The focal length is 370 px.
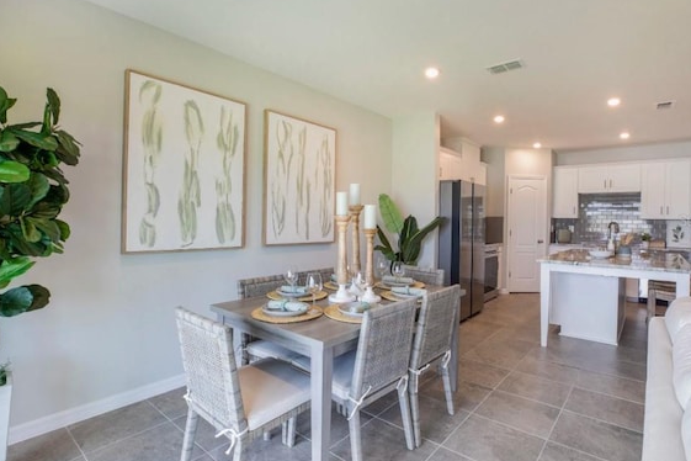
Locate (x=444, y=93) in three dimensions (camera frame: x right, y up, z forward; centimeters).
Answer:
(102, 142, 378)

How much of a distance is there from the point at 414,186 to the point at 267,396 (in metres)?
3.39

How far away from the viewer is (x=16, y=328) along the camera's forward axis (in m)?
2.15

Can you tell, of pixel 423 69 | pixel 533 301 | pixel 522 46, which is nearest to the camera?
pixel 522 46

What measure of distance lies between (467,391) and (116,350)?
2.52m

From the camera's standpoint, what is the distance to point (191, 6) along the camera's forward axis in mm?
2374

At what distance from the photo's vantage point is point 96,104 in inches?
93.9

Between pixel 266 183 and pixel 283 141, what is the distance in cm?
45

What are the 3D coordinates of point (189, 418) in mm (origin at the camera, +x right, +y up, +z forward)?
(-758, -911, 1848)

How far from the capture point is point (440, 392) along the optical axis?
2.83 m

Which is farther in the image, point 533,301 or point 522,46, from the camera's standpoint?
point 533,301

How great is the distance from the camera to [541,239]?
21.1 feet

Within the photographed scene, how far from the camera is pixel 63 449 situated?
2140 millimetres

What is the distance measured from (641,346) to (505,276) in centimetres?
266

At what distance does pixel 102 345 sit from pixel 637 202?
7497 mm

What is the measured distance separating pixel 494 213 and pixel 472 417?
4590 mm

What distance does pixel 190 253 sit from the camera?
2879mm

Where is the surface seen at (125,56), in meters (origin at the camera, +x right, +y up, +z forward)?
(-1.48, 1.18, 2.49)

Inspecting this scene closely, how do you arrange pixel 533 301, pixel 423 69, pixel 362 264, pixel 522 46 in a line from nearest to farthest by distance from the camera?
pixel 522 46 → pixel 423 69 → pixel 362 264 → pixel 533 301

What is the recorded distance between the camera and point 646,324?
4609mm

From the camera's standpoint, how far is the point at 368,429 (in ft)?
7.73

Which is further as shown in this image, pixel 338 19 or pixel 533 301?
pixel 533 301

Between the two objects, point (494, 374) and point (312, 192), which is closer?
point (494, 374)
